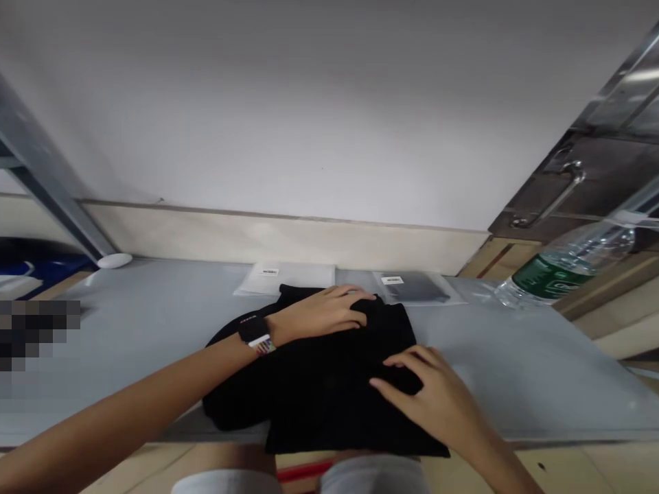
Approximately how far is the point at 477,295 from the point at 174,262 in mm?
781

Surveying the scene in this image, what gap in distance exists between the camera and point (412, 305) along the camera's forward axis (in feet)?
1.55

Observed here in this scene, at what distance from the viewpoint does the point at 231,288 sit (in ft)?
1.57

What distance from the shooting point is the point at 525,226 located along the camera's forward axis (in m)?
0.61

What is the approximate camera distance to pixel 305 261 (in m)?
0.56

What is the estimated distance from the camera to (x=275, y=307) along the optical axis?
1.385 feet

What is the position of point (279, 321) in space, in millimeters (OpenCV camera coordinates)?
(-70, 138, 307)

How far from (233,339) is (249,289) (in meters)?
0.21

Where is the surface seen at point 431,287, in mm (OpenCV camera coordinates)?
(260, 135, 541)

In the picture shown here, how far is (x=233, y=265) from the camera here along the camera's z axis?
553 mm

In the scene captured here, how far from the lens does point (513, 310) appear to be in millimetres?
500

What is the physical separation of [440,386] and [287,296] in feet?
1.00

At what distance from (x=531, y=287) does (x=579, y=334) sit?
18.0 cm

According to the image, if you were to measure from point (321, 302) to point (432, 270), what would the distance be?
0.40 m

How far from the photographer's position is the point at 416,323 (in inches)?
16.96

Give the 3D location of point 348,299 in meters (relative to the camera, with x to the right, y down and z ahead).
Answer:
(0.033, 0.117, 0.362)

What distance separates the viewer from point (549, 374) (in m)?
0.36

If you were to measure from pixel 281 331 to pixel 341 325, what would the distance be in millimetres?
101
